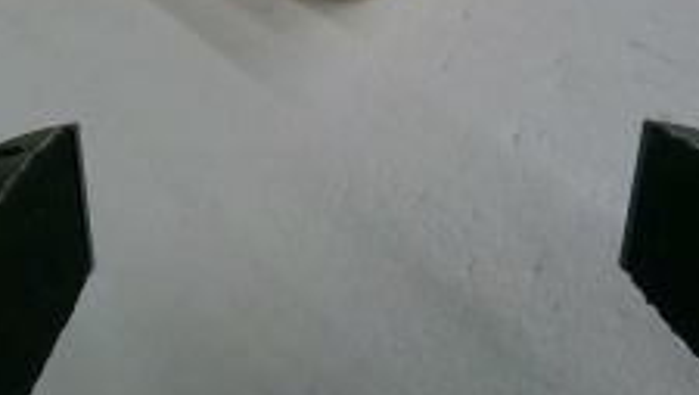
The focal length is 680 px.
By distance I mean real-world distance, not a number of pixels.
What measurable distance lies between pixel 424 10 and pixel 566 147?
0.06 metres

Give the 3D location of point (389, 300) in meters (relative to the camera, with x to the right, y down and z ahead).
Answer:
(0.008, 0.021, 0.145)

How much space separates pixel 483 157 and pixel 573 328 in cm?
4.3

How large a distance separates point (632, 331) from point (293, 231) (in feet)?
0.23

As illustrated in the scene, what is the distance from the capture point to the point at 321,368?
0.14m

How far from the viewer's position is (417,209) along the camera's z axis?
0.16 meters

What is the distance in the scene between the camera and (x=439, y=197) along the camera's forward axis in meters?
0.16

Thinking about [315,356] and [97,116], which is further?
[97,116]

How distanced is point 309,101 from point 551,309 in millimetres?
76

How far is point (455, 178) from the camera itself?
15.9cm

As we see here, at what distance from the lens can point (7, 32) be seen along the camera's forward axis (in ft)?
0.64

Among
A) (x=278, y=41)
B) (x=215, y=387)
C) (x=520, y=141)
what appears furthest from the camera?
(x=278, y=41)

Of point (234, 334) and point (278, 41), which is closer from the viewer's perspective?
point (234, 334)

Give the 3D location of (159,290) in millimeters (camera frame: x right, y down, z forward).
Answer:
(-42, 21, 149)

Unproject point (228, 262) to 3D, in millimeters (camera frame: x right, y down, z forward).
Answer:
(-27, 14, 152)

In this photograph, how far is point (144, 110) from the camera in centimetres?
17.5

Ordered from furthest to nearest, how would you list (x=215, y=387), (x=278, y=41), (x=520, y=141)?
(x=278, y=41)
(x=520, y=141)
(x=215, y=387)

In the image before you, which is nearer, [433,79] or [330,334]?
[330,334]

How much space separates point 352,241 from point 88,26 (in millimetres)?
107

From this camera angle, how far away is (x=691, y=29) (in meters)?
0.18

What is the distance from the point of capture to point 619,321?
0.14 meters

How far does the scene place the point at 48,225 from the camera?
8.6 cm
